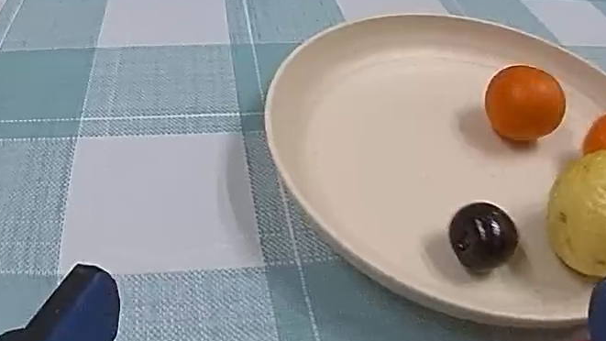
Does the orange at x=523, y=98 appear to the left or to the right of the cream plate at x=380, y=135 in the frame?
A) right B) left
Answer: A)
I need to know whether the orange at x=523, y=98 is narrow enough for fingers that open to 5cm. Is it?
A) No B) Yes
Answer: B)
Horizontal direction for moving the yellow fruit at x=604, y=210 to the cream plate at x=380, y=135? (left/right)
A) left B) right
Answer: A)
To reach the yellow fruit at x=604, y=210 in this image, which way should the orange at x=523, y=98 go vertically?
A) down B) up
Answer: A)
